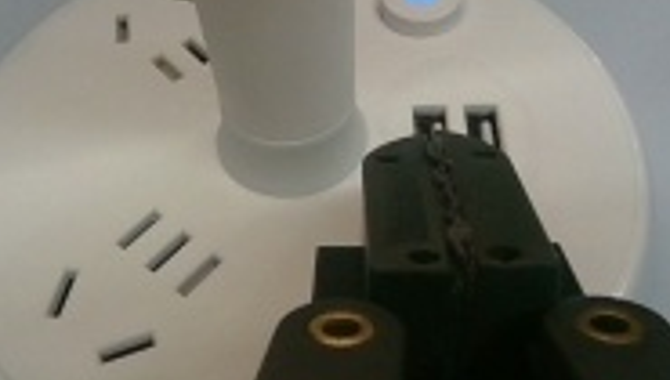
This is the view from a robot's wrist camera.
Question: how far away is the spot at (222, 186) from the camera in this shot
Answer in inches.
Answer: 5.0 in

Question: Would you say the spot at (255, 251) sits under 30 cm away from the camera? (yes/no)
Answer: yes

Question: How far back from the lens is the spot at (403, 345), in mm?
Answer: 71 mm

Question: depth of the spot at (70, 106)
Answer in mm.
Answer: 139 mm

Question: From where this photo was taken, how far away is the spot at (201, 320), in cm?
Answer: 11.3 cm

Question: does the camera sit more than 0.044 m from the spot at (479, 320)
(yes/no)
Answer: yes

